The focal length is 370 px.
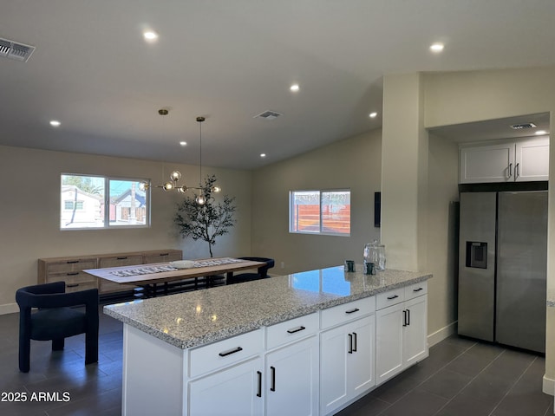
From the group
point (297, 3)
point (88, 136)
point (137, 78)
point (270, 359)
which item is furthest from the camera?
point (88, 136)

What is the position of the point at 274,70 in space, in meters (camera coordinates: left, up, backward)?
(0.03, 1.35, -3.67)

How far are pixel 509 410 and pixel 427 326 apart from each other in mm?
1024

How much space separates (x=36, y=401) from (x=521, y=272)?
4.54m

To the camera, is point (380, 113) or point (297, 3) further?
point (380, 113)

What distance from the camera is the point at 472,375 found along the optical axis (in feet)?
10.8

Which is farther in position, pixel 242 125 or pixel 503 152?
pixel 242 125

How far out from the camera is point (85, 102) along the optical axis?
13.4ft

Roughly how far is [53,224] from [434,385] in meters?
5.48

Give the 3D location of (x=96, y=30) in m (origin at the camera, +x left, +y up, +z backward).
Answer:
(1.36, 1.33, -2.80)

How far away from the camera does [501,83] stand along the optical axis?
3406 mm

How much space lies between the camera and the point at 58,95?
386cm

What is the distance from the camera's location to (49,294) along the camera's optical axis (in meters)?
3.71

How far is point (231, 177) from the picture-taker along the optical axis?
7.96m

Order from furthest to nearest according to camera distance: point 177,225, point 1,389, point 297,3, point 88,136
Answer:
point 177,225
point 88,136
point 1,389
point 297,3

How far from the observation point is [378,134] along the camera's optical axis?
245 inches

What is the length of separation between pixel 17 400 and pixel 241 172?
19.4 ft

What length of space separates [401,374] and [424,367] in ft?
1.08

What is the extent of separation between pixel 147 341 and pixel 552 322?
10.2 ft

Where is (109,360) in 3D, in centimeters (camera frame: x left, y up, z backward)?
(159, -145, -354)

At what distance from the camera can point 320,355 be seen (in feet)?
7.61

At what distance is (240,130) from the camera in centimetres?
556
